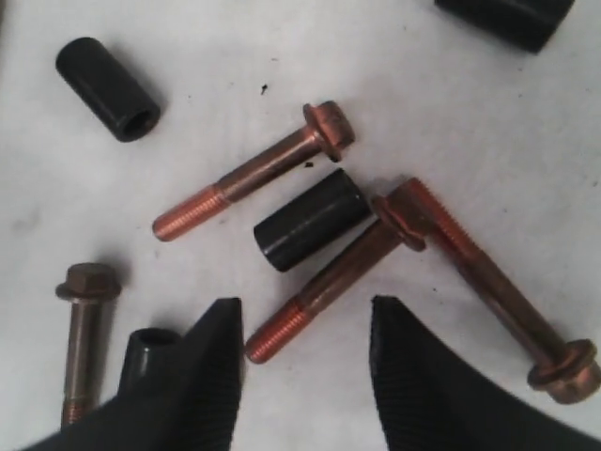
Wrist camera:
- What's the end-to-end length of the sleeve at pixel (312, 219)?
- It's 0.04m long.
- What distance separates the sleeve at pixel (312, 219) from the bolt at pixel (333, 283)?
- Around 0.02m, point to point.
